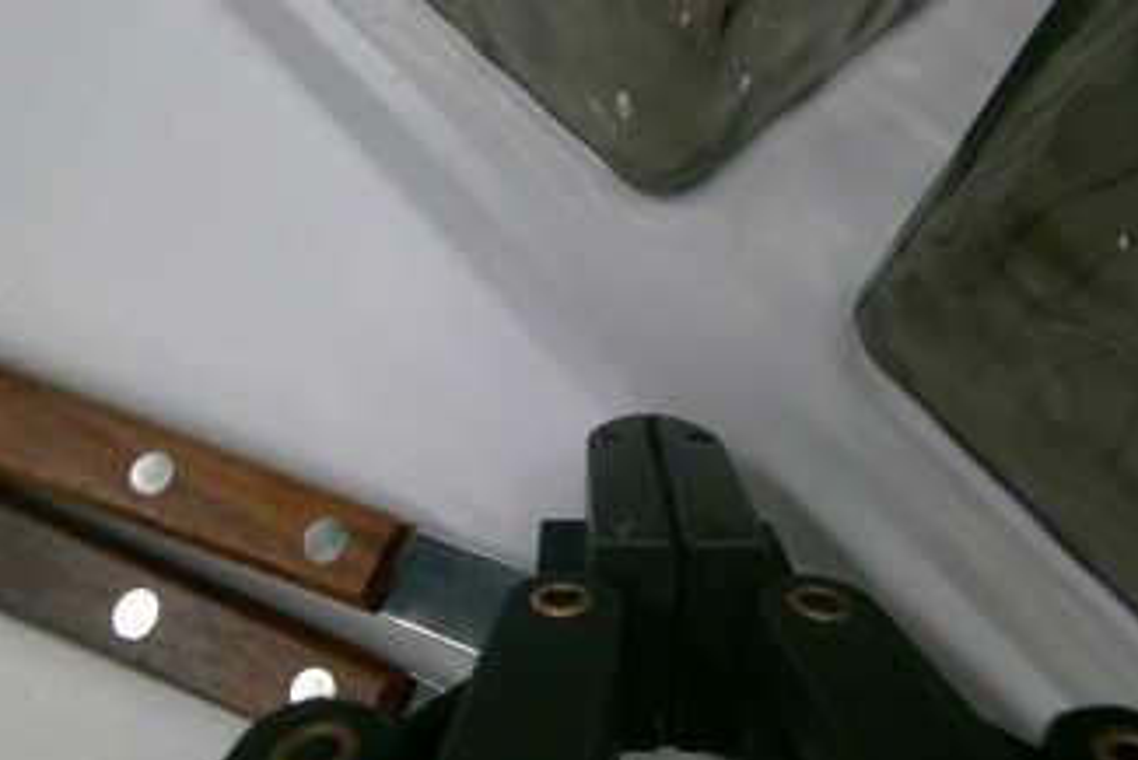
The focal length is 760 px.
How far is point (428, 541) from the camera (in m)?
0.106
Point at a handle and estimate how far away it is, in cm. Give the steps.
Pixel: (33, 432)
Endpoints: (88, 506), (123, 415)
Span in pixels = √((123 - 88)² + (506 - 415)²) = 97 px
Physical span ≈ 1.4 cm
Depth = focal length · physical span / span in pixels = 760 · 1.4 / 97 = 11.0 cm
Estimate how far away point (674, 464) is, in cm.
8.4
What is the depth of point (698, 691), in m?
0.074
